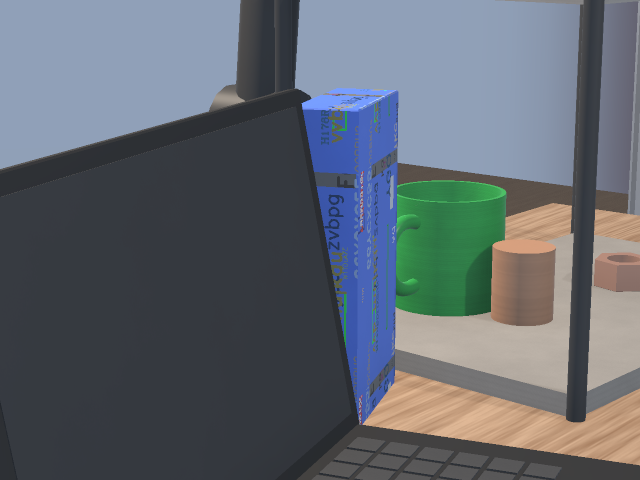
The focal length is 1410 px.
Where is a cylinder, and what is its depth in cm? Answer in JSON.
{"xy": [523, 282], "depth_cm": 94.9}
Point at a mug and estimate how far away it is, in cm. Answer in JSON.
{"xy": [447, 246], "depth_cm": 96.7}
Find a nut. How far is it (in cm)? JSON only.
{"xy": [617, 272], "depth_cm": 103.9}
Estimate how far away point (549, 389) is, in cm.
82.9
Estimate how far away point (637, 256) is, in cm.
106.4
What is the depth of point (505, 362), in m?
0.878
